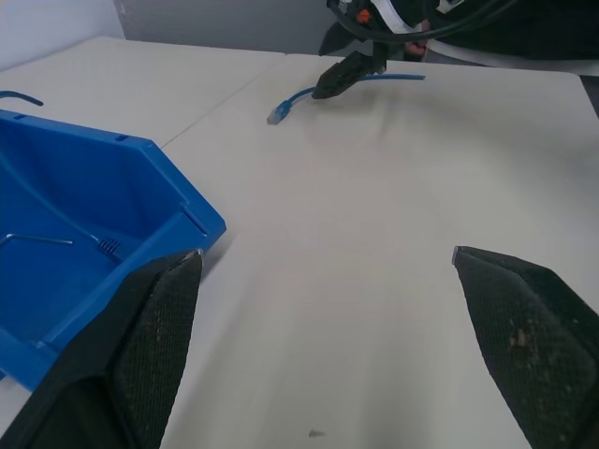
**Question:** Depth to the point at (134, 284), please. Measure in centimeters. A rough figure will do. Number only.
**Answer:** 7

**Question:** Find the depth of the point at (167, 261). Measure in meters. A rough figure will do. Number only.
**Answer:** 0.09

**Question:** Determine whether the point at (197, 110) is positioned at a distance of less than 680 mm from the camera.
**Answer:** yes

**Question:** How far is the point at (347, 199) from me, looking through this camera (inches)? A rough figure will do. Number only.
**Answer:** 11

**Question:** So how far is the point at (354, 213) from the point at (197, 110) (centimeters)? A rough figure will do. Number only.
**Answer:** 25

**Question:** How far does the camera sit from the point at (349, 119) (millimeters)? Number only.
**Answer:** 381

